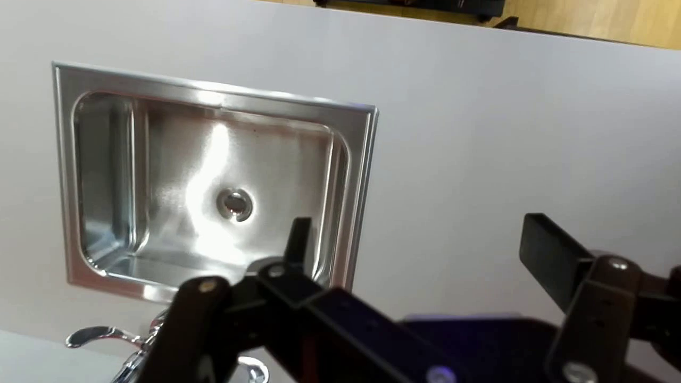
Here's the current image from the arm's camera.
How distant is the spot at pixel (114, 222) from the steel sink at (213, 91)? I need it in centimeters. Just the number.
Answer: 35
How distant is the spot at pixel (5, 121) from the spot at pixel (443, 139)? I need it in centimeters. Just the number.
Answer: 67
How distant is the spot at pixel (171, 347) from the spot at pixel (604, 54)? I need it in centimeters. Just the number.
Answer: 54
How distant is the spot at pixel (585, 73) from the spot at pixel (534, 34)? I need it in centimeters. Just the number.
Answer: 8
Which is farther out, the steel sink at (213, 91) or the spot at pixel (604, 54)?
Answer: steel sink at (213, 91)
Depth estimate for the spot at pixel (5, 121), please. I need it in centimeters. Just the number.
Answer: 60
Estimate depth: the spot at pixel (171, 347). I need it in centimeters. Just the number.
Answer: 8
